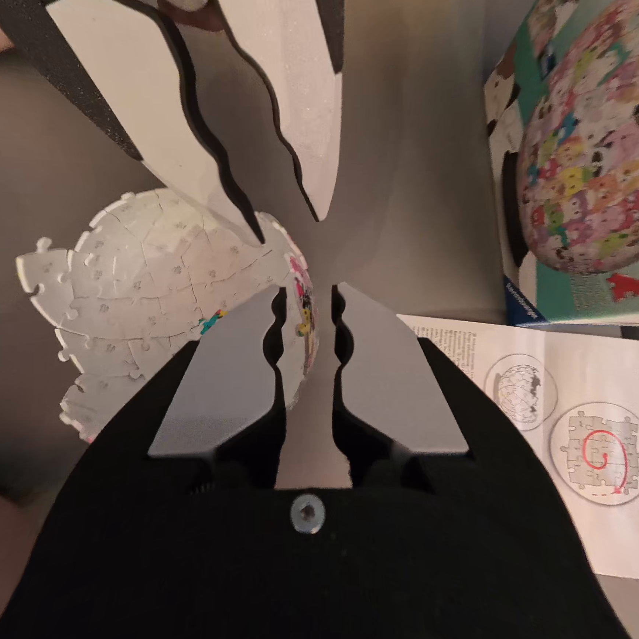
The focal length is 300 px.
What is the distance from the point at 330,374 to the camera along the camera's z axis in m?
0.217

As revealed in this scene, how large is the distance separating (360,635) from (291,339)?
4.35 inches

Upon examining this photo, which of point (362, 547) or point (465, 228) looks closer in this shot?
point (362, 547)

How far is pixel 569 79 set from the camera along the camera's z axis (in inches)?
6.03

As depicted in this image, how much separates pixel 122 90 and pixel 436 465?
134 millimetres

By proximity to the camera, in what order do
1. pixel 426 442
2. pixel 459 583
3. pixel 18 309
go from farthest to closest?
pixel 18 309, pixel 426 442, pixel 459 583

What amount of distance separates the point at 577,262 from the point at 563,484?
0.491 feet

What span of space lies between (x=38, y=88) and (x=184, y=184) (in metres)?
0.278

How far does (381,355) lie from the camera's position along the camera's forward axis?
0.090 m

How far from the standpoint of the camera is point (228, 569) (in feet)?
0.149

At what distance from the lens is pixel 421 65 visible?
23.6 cm

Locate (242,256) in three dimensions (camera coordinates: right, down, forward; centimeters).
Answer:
(-4.8, -4.0, 18.4)

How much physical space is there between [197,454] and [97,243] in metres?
0.139

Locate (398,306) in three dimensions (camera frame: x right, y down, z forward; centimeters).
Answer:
(5.8, -1.0, 22.0)

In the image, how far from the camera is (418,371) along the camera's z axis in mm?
85

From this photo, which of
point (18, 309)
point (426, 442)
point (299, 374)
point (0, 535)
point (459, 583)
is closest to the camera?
point (459, 583)

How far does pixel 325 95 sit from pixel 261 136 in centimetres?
16.2

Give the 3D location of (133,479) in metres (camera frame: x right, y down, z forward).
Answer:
(-0.037, 0.032, 0.060)

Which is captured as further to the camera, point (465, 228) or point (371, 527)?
point (465, 228)

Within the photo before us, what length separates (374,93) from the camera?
0.770ft

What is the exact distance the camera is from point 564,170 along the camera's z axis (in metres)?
0.160

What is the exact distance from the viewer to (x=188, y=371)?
0.084 metres

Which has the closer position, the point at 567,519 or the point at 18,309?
the point at 567,519
